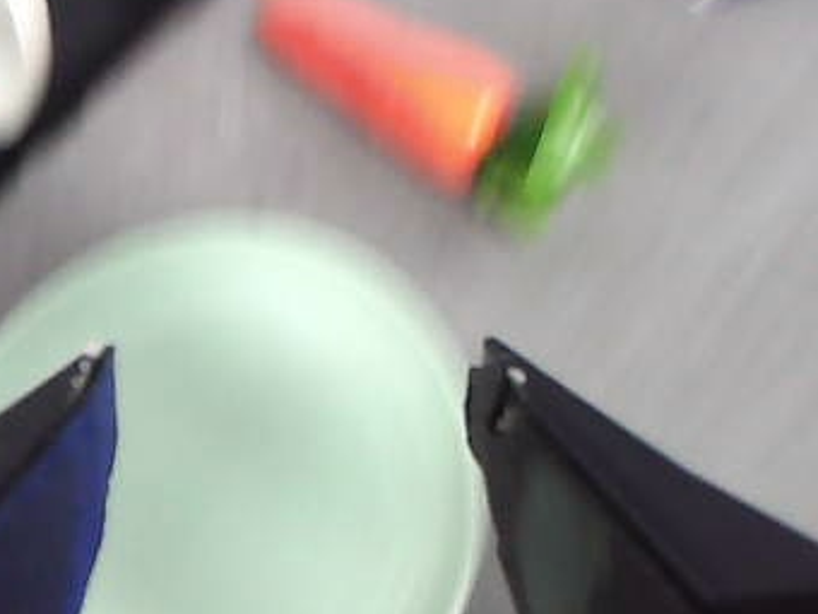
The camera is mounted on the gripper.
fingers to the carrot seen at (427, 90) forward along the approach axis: 317 millimeters
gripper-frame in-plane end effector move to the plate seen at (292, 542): left by 2 millimeters, down by 192 millimeters
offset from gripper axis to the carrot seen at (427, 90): right by 54 millimeters, down by 60 millimeters
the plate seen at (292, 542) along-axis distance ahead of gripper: 201 millimeters
